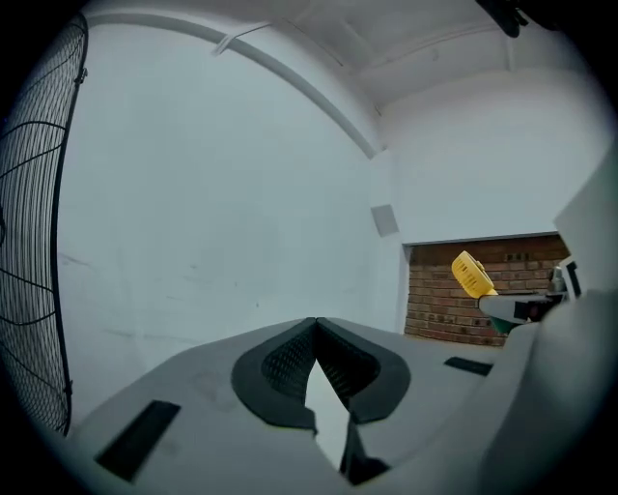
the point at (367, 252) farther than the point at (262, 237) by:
0.433 m
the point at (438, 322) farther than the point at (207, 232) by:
0.394 m
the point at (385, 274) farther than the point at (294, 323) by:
0.810 m
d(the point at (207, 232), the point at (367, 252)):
0.818 m
